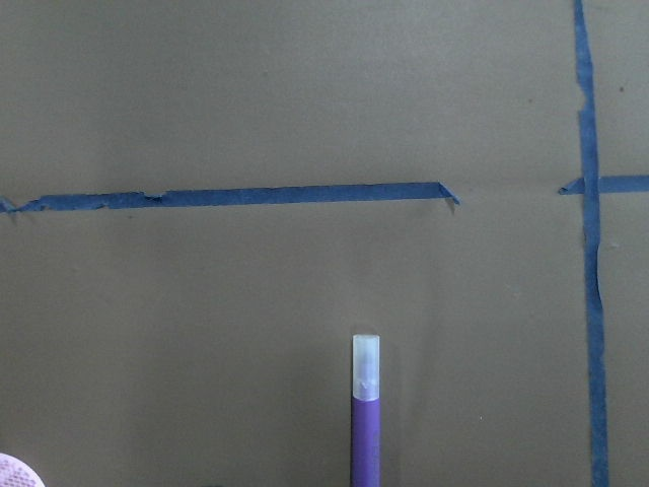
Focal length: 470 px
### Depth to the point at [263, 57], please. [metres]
0.291 m

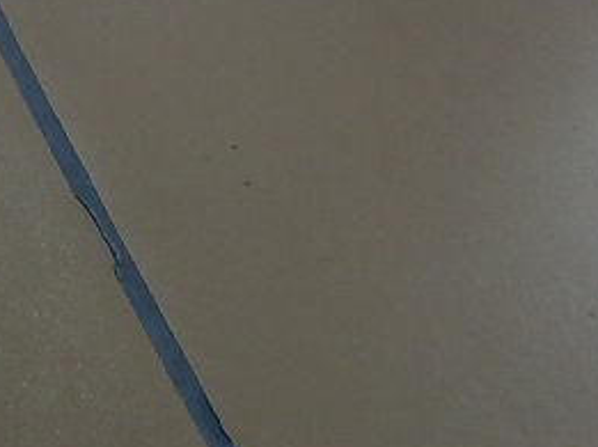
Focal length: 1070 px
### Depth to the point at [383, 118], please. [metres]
0.534 m

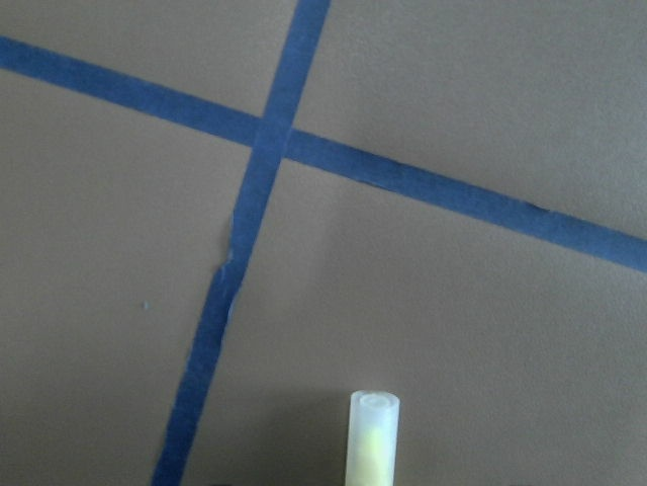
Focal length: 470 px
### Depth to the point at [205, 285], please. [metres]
0.158 m

